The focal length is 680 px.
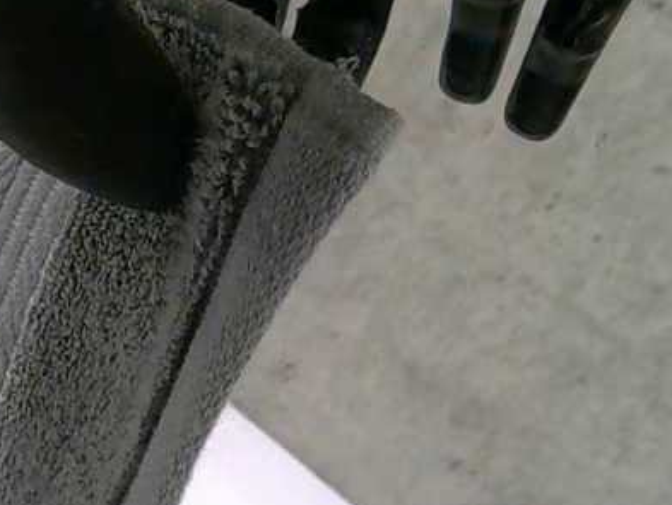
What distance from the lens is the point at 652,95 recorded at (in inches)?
25.07

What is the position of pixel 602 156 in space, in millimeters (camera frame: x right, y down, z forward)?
(244, -88, 649)

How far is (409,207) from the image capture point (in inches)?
27.61

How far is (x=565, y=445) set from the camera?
2.169 ft

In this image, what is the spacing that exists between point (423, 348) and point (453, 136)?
0.706 ft

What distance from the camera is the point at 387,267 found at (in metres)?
0.71

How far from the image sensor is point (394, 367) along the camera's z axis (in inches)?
27.91

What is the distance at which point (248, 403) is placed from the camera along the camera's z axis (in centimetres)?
75.7

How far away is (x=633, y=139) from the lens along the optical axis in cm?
64.2

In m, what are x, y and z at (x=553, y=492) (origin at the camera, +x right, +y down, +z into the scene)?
(0.209, 0.232, 0.665)

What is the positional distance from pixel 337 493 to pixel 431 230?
0.30m

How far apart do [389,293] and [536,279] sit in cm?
14.4

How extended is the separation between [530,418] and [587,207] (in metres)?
0.21

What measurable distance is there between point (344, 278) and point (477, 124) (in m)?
0.20

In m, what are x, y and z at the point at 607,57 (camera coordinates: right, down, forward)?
(0.247, -0.178, 0.648)

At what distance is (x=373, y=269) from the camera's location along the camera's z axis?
713 millimetres

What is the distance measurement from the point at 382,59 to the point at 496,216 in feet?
0.65

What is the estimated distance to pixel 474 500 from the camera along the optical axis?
0.69 meters
